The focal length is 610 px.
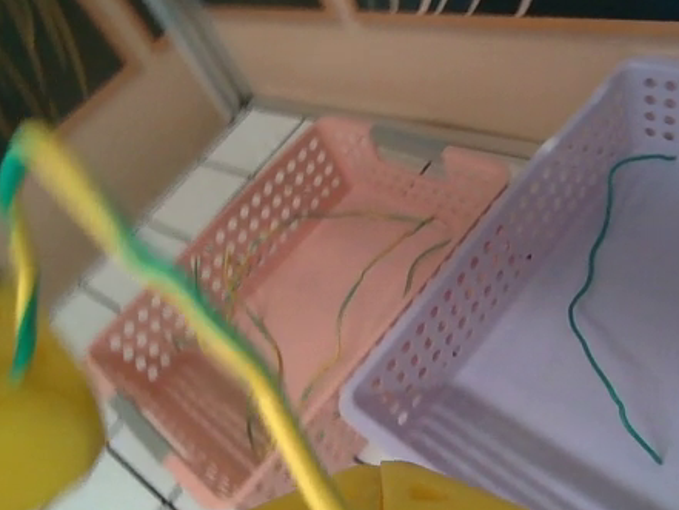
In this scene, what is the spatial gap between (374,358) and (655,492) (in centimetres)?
17.4

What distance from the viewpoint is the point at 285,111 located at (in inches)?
29.72

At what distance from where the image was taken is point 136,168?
0.786m

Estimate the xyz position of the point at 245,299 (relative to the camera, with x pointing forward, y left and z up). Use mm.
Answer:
(553, 84, -41)

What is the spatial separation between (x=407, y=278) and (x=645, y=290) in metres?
0.179

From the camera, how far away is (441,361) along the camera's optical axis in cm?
40.4

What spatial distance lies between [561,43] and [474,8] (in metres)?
0.078

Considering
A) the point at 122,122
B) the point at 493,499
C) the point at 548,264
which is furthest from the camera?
the point at 122,122

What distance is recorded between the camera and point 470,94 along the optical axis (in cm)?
57.9

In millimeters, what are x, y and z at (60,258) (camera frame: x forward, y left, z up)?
(725, 325, -4)

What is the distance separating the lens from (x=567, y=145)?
42.2 centimetres

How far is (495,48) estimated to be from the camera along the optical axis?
0.518 m

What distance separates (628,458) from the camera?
34.2cm

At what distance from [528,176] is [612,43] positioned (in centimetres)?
13.3

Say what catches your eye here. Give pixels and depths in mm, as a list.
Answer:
- pink basket (325, 204): 581 mm

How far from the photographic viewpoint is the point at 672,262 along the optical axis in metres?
0.409

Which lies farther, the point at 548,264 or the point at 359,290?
the point at 359,290

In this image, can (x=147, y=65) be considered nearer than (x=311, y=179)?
No
